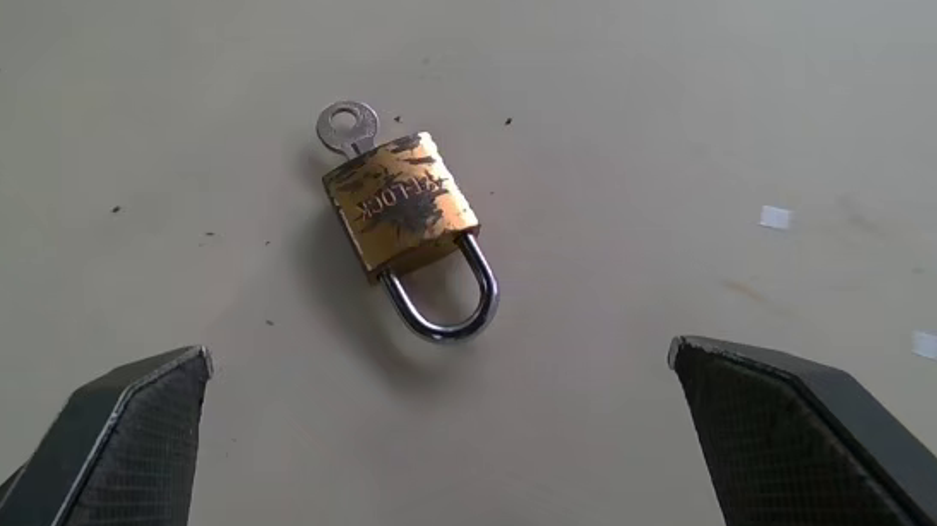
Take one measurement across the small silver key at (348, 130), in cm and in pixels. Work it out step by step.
Physical size: about 1.4 cm
Edges: (317, 130), (377, 130)
Apparent size = 377 - 317 = 60 px
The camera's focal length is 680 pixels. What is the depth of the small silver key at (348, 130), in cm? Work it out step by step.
Distance = focal length * physical size / apparent size = 680 * 1.4 / 60 = 15.9 cm
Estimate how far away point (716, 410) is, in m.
0.090
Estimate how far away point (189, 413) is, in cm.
9.3
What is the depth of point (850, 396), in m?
0.071
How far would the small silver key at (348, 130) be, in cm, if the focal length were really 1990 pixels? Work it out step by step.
Distance = focal length * physical size / apparent size = 1990 * 1.4 / 60 = 46.4 cm
